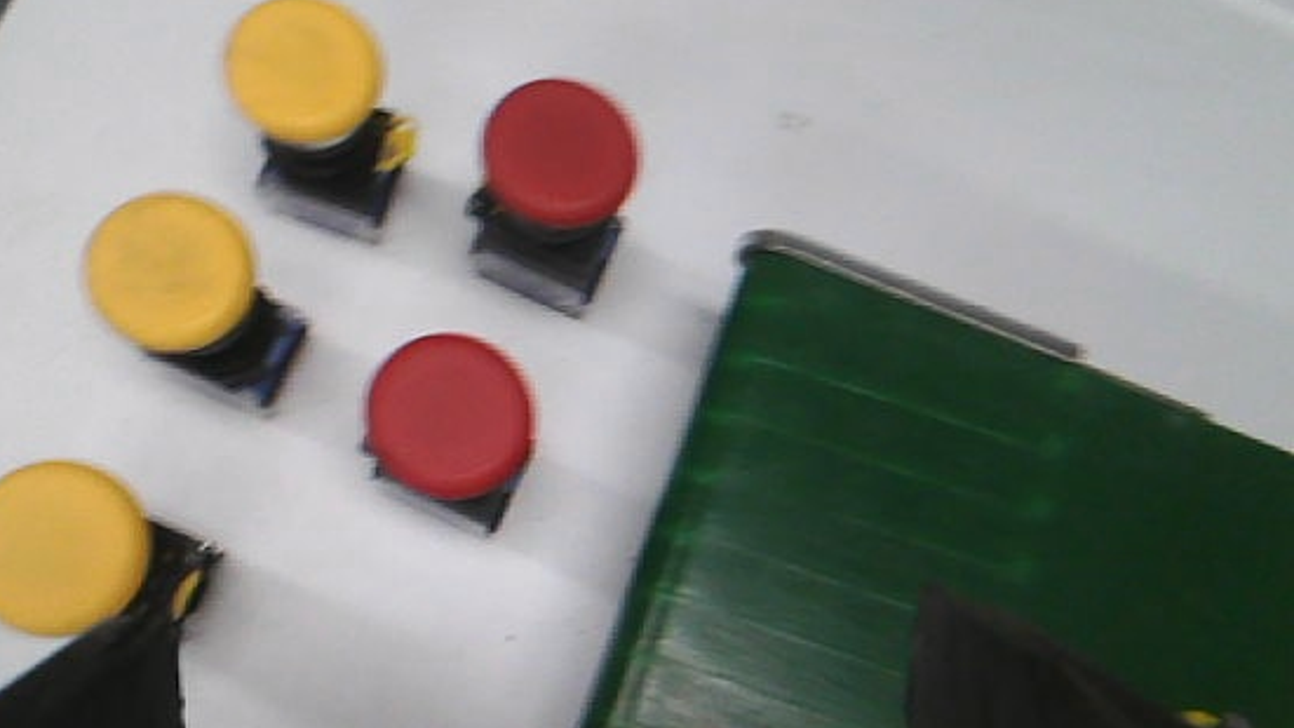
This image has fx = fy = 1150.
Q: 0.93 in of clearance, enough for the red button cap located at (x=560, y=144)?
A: No.
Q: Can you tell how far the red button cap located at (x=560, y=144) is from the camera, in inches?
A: 10.7 in.
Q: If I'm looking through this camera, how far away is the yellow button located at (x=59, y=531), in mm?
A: 245 mm.
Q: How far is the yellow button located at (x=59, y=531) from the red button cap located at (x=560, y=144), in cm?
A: 14.1 cm.
